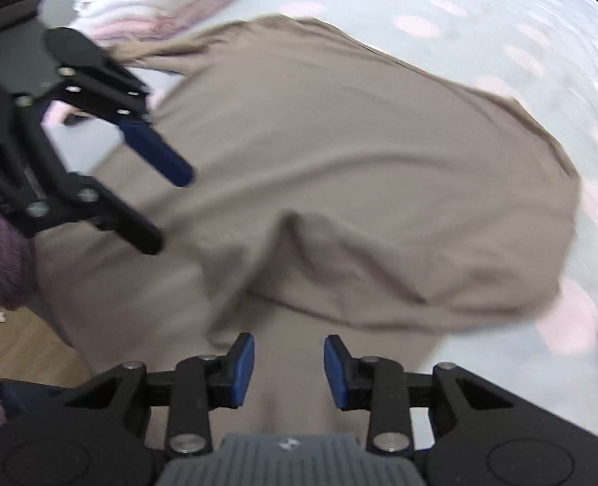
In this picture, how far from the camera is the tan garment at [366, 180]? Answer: It's roughly 29.1 cm from the lens.
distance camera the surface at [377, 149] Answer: I'd say 30.8 cm.
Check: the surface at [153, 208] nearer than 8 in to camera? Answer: No
